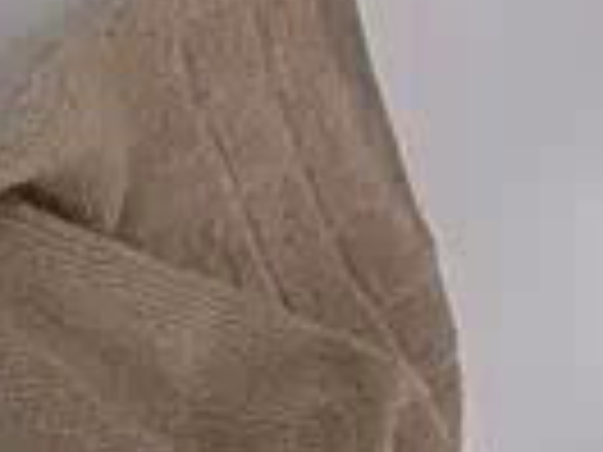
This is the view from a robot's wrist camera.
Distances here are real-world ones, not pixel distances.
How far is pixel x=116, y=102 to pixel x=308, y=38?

Estimated: 0.081 meters.

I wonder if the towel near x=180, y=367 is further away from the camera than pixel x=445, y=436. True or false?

False.

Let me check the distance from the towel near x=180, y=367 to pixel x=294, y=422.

Around 0.042 meters.

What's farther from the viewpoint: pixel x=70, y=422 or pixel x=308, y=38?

It's pixel x=308, y=38.

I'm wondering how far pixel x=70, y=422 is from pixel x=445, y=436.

0.154 meters or so.

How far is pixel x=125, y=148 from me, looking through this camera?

0.282 meters.

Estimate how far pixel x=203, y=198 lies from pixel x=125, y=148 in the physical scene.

~0.031 meters

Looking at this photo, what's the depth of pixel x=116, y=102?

I'd say 0.279 meters.

